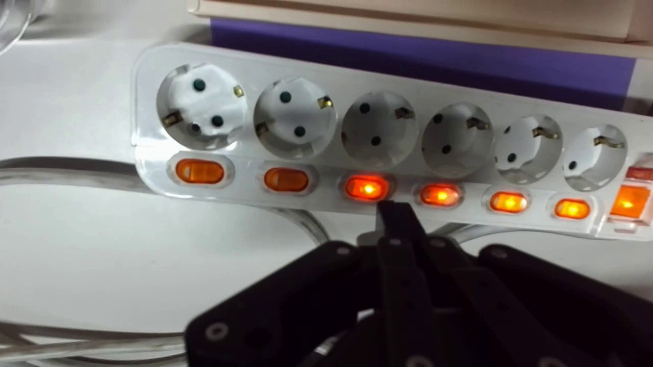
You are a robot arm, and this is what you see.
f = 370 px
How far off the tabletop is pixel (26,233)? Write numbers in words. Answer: zero inches
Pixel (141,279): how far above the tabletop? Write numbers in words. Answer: zero inches
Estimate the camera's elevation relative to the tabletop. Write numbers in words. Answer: nine inches
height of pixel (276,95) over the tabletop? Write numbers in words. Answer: one inch
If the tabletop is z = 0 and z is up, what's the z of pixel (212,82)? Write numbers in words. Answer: one inch
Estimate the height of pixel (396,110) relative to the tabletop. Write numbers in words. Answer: one inch
